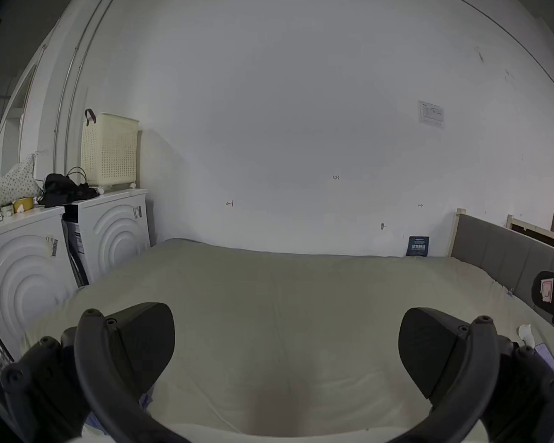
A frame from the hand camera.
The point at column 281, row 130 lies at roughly 43.3 inches from the camera.
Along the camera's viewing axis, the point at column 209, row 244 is 52.0 inches out.
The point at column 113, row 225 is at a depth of 35.0 inches.
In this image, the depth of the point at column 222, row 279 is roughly 32.9 inches.
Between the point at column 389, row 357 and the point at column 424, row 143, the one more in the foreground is the point at column 389, row 357.
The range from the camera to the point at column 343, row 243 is 47.7 inches.
